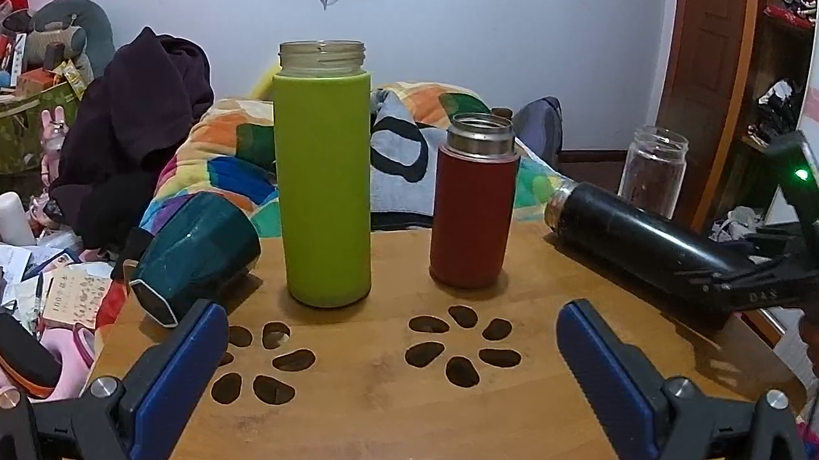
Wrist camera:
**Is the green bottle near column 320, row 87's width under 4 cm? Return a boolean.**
false

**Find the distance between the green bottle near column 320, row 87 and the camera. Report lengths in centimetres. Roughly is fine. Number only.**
21

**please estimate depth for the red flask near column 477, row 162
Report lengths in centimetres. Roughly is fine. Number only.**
26

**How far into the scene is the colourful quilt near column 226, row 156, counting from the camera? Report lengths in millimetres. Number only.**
724

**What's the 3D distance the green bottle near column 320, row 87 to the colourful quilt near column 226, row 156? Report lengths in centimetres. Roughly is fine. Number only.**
59

